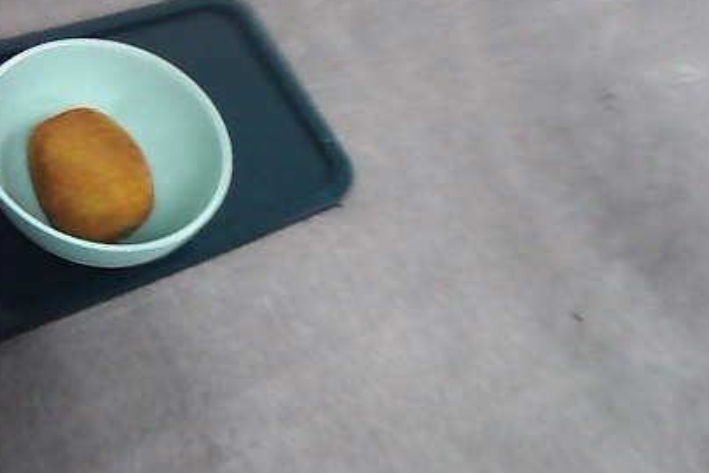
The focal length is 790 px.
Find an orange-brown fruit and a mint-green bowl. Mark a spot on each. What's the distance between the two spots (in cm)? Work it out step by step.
Orange-brown fruit: at (89, 175), depth ~ 38.5 cm
Mint-green bowl: at (184, 112), depth ~ 42.3 cm
Difference across the image ~ 5.8 cm
Depth difference = 42.3 - 38.5 = 3.8 cm
Distance = sqrt(difference across the image**2 + depth difference**2) = sqrt(5.8**2 + 3.8**2) = 6.9 cm
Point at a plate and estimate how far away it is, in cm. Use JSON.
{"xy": [276, 112], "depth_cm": 49.4}
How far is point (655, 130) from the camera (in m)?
0.600
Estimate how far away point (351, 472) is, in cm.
41.6
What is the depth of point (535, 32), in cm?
60.3
